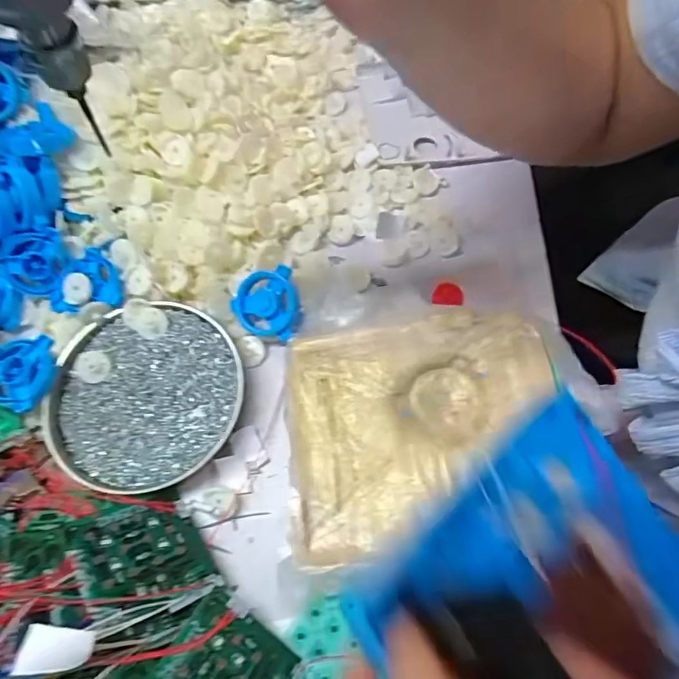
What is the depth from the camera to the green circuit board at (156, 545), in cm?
30.6
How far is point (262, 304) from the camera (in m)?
0.37
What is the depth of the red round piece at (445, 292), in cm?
39.3
